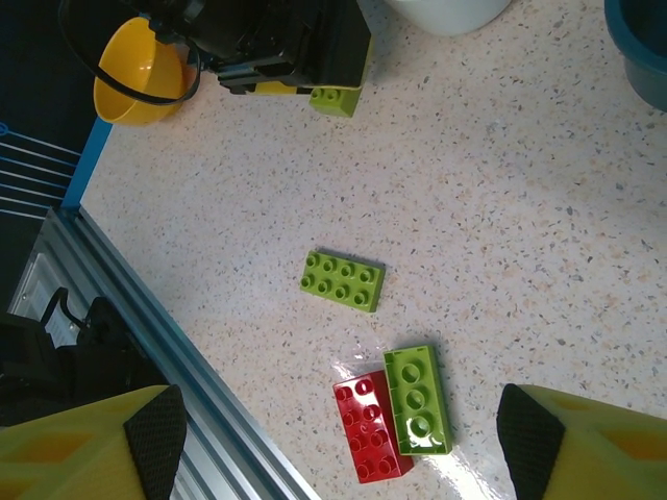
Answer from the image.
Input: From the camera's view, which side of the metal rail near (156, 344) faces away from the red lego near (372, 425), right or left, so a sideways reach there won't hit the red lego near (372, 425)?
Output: left
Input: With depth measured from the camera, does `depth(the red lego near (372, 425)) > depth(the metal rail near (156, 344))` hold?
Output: no
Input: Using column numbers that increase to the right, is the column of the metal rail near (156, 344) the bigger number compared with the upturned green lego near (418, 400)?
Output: no
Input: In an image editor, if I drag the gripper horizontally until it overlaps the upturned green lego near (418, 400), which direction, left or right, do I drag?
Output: right
